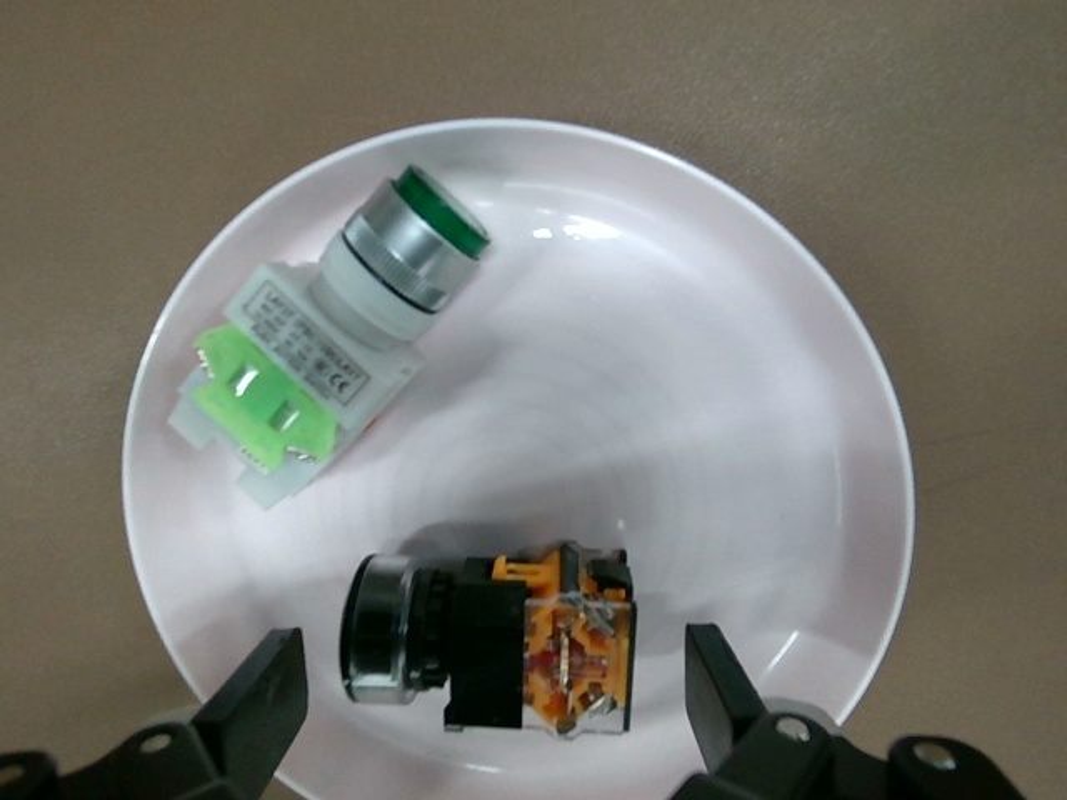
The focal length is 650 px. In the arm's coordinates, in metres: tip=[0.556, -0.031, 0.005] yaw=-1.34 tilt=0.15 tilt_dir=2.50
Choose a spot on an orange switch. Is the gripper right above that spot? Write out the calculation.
Orange switch: at (492, 642)
Where the gripper would land: (494, 637)
Error right in the picture ≈ 0.003 m
Error up in the picture ≈ 0.009 m
Picture right, in the arm's axes = (cos(yaw), sin(yaw)) = (cos(-1.34), sin(-1.34)) = (0.229, -0.973)
Picture up, in the arm's axes = (-sin(yaw), cos(yaw)) = (0.973, 0.229)
Move = error right × picture right + error up × picture up = 0.003 × (0.229, -0.973) + 0.009 × (0.973, 0.229) = (0.009, -0.001) m
New position = tip + move = (0.556, -0.031) + (0.009, -0.001) = (0.565, -0.032) m
Distance to move = √(0.009² + (-0.001)²) = 0.009 m
Lined up (within 0.02 m)? 0.009 < 0.02, so yes
